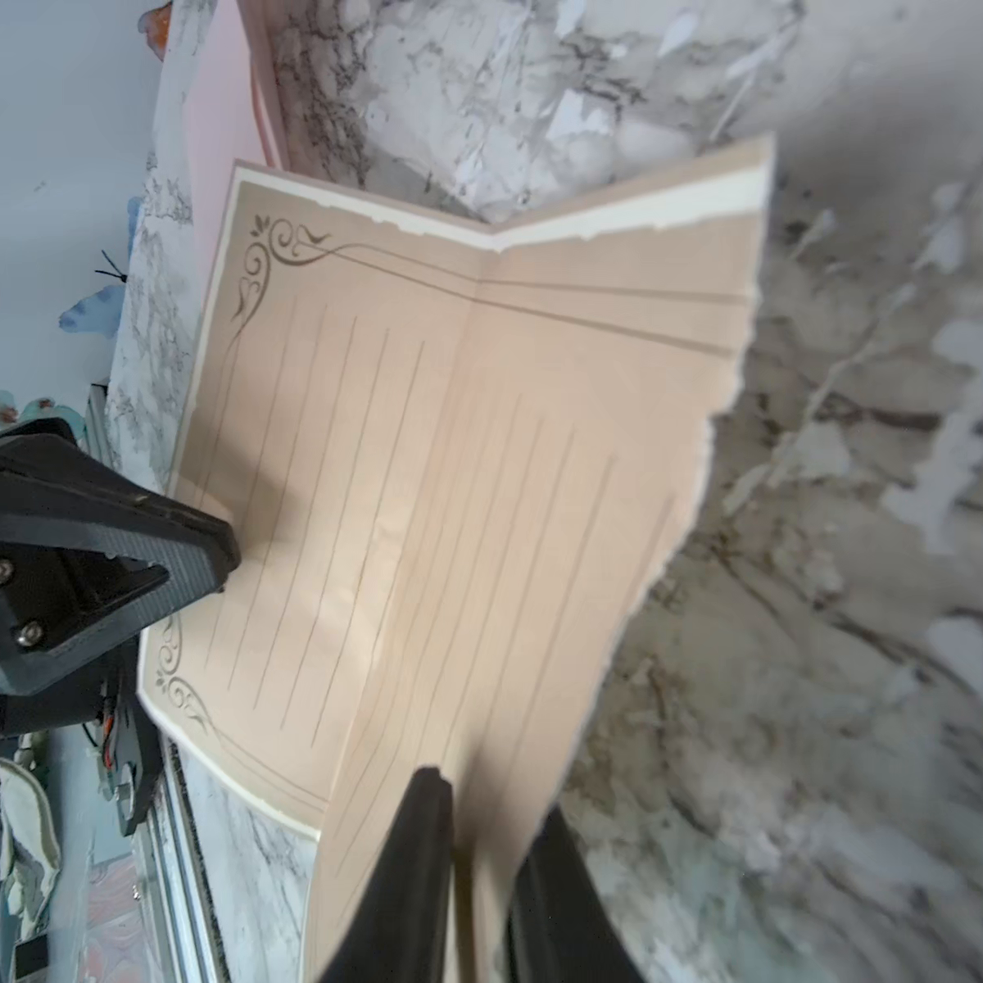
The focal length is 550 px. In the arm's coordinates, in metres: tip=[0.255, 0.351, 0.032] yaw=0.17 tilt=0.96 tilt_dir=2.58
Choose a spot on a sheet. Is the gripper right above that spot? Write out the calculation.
Sheet: pixel (435, 476)
Where the gripper would land: (558, 763)
Offset right in the picture ~ -0.029 m
Offset up in the picture ~ 0.058 m
Picture right, in the arm's axes = (cos(yaw), sin(yaw)) = (cos(0.17), sin(0.17)) = (0.986, 0.169)
Picture up, in the arm's axes = (-sin(yaw), cos(yaw)) = (-0.169, 0.986)
Move = offset right * picture right + offset up * picture up = -0.029 * (0.986, 0.169) + 0.058 * (-0.169, 0.986) = (-0.038, 0.052) m
Goal = tip + move = (0.255, 0.351) + (-0.038, 0.052) = (0.217, 0.403) m
Length of the move = sqrt((-0.038)**2 + 0.052**2) = 0.064 m
Lined up (within 0.02 m)? 0.064 >= 0.02, so no
